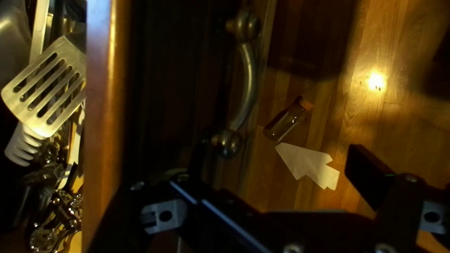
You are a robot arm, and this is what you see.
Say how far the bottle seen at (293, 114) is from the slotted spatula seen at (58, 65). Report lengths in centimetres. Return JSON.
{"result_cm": 78.6}
